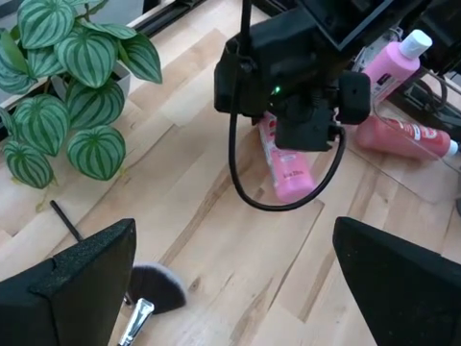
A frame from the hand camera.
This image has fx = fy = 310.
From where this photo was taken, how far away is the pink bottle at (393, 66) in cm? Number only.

38.4

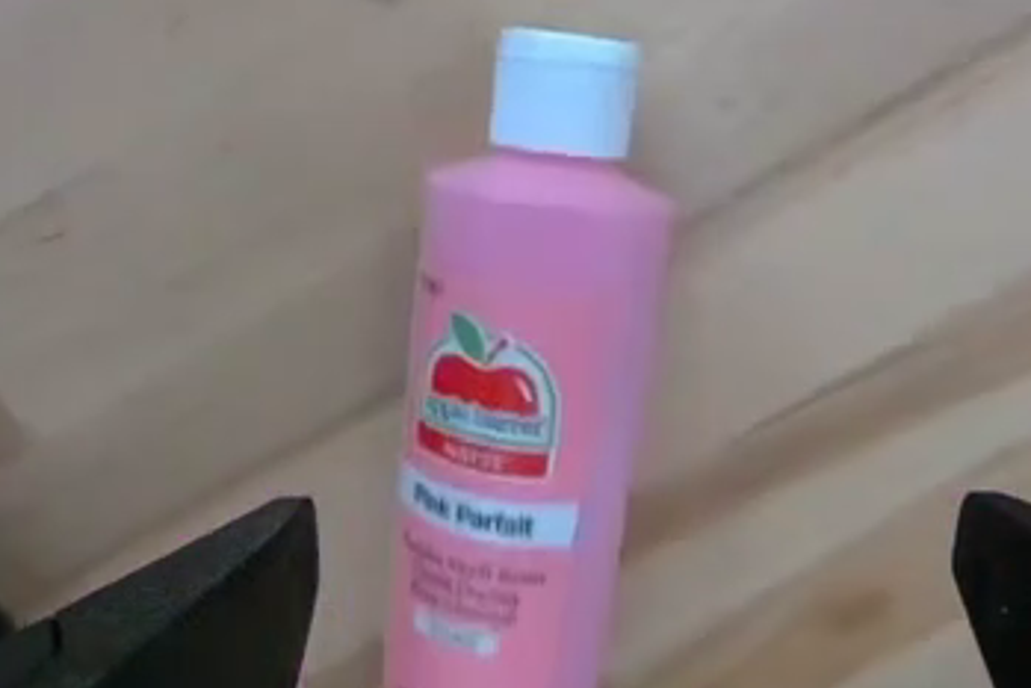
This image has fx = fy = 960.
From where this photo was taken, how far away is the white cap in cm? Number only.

17.9

